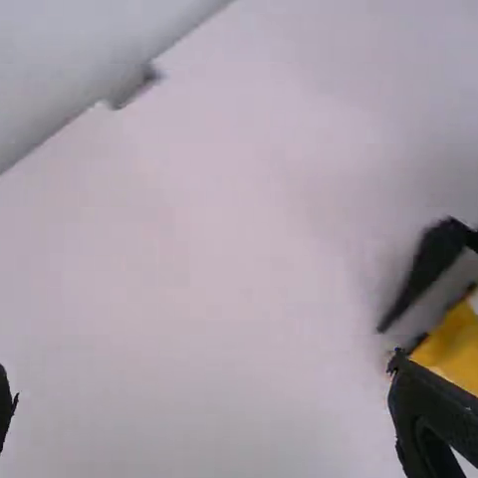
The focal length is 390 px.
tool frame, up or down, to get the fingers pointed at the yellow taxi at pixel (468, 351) down
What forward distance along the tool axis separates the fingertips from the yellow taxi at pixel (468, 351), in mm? approx. 98 millimeters
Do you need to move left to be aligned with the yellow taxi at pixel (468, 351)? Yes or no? no
